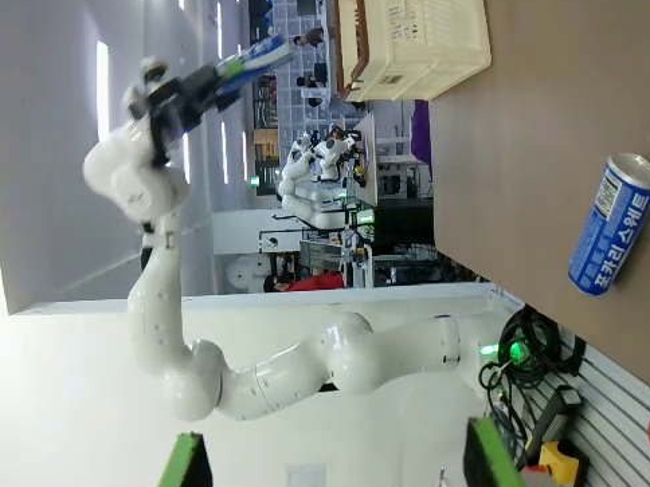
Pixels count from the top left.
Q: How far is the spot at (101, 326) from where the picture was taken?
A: 1.76 m
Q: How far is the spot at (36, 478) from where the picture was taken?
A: 1.82 m
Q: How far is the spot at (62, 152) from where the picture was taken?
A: 2.34 m
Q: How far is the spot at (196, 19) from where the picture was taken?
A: 4.56 m
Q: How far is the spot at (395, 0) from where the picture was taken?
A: 0.67 m
